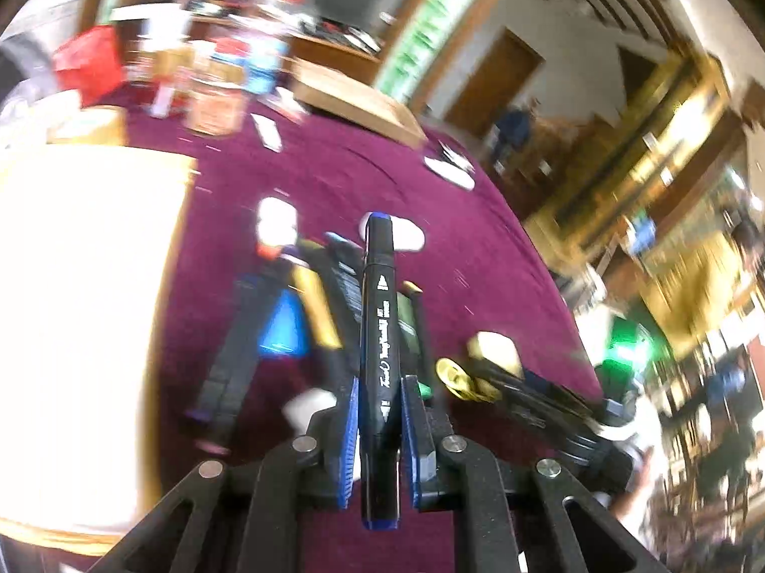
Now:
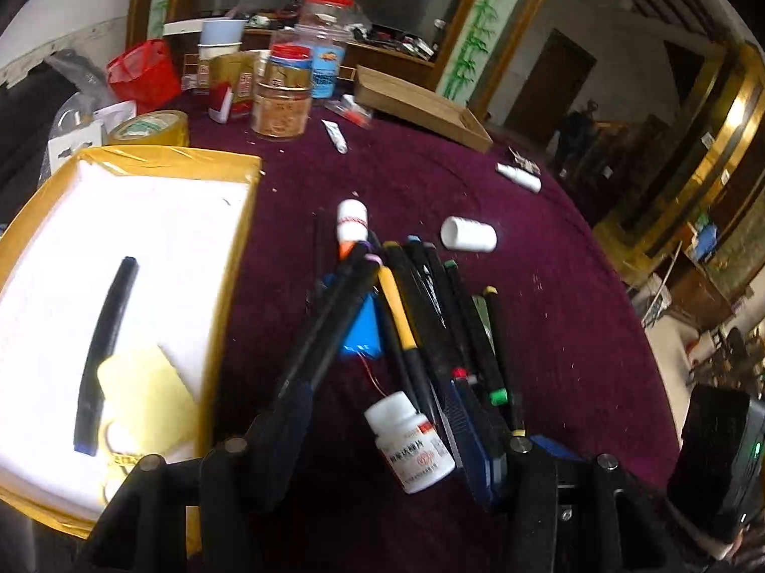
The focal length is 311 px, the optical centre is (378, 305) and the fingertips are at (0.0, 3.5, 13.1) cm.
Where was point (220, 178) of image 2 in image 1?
[153, 178]
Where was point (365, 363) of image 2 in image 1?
[287, 362]
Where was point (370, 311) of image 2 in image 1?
[293, 312]
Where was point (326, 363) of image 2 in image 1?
[249, 364]
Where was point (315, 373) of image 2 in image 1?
[239, 374]
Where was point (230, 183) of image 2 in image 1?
[162, 183]
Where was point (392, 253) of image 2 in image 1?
[315, 254]
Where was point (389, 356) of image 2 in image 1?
[311, 355]
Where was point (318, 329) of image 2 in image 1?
[241, 332]
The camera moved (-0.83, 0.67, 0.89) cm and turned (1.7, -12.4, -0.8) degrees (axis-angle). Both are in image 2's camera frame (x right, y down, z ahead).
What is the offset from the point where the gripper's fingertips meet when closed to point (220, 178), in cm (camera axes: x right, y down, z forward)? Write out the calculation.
In image 1: (153, 178)
Lens distortion: too large to triangulate
Estimated depth ≈ 26.7 cm
Right of the camera ≈ -16.1 cm
Down from the camera ≈ -12.9 cm
From the fingertips = (right, down, depth) - fingertips = (-16.1, -12.9, 26.7) - (0.0, 3.5, 13.1) = (-16.1, -16.4, 13.6) cm
Between the fingers? no
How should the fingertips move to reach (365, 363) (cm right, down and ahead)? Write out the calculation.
In image 1: (287, 362)
Lens distortion: small
Corrected for the turn = (287, 362) rotated by (-1.7, 12.4, 0.8) degrees = (356, 368)
Parallax in x = 356 - 365 = -9 px, too small to triangulate
Estimated depth ≈ 20.9 cm
Right of the camera = (x - centre x) · depth / focal length = (365 - 378) · 20.9 / 311 = -0.9 cm
Down from the camera = (y - centre y) · depth / focal length = (363 - 305) · 20.9 / 311 = 3.9 cm
From the fingertips = (right, down, depth) - fingertips = (-0.9, 3.9, 20.9) - (0.0, 3.5, 13.1) = (-0.9, 0.4, 7.8) cm
Between the fingers? no
